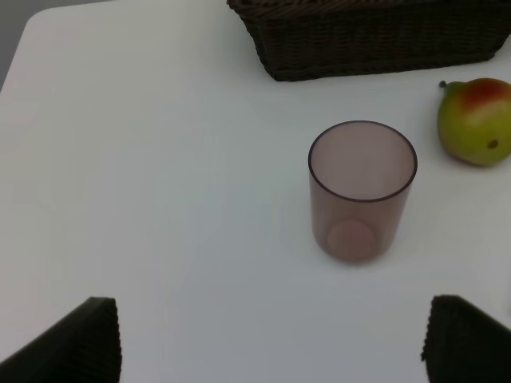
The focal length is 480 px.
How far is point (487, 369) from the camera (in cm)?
9.4
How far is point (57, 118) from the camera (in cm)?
46.8
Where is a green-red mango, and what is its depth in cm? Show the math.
Position in the image: (475, 120)
Opposite edges: (473, 80), (473, 164)
Span in the image = 164 - 80 = 84 px
Actual span: about 6.4 cm
Distance from the camera = focal length * actual span / span in the image = 480 * 6.4 / 84 = 36.6 cm
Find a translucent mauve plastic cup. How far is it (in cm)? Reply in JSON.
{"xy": [363, 191], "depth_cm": 34.0}
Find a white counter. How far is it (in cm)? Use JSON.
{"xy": [160, 199], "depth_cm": 40.8}
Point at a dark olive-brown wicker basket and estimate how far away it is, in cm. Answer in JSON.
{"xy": [366, 40], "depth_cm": 41.1}
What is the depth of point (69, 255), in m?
0.381
